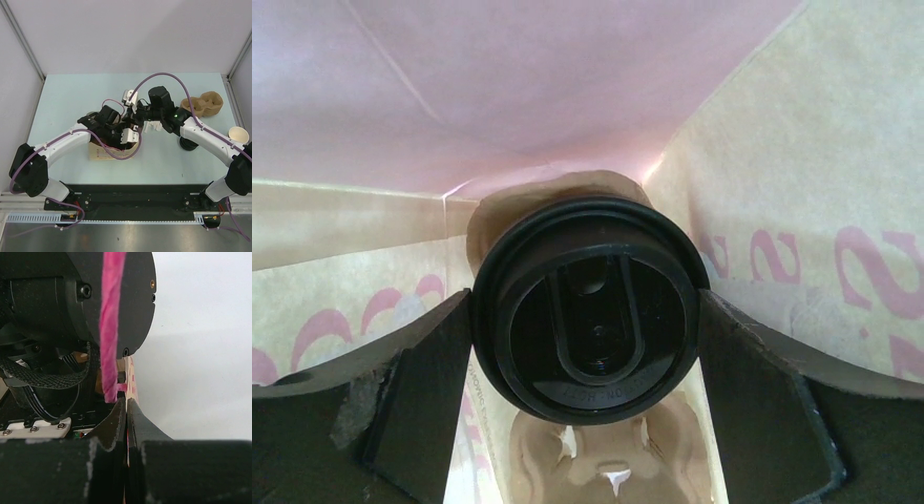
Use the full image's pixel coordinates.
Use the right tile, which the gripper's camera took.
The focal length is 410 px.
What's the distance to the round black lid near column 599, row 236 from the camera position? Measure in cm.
13.2 centimeters
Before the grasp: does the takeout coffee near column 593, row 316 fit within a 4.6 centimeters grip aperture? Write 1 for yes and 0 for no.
0
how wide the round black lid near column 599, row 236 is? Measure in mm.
81 millimeters
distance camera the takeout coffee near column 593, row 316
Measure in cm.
14.7 centimeters
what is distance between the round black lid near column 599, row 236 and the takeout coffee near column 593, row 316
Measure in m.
0.032 meters
